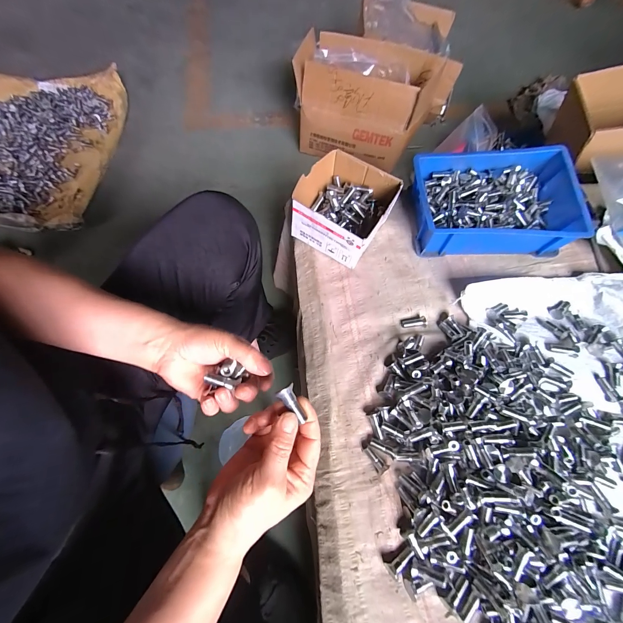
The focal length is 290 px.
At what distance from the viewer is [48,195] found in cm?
91.4

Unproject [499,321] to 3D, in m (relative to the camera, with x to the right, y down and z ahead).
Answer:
(0.305, 0.015, 0.470)

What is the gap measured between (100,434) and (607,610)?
590 mm

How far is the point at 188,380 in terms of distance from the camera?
0.941ft

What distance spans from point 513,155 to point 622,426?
45.0 cm

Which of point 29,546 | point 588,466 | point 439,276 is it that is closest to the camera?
point 29,546

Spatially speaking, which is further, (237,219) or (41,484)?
(237,219)

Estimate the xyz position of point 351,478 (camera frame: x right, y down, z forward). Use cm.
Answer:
(5.0, 20.9, 36.4)

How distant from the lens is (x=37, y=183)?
92.8 centimetres

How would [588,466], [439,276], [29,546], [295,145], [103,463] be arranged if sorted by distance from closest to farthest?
[29,546], [103,463], [588,466], [439,276], [295,145]

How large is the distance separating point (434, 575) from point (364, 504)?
0.311ft

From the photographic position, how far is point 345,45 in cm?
91.9

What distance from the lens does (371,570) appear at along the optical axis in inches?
13.01

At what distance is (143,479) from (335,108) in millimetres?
1043

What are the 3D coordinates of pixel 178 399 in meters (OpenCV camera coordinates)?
(-0.221, 0.146, 0.481)

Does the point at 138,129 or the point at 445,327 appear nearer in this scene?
the point at 445,327

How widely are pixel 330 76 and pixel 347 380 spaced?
888 millimetres

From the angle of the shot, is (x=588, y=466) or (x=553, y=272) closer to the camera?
(x=588, y=466)

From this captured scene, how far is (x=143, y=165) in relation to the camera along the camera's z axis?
1072 mm

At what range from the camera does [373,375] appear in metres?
0.418

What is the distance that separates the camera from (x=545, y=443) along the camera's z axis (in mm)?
369

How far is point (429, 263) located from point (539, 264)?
0.203 metres

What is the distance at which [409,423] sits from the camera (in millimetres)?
380
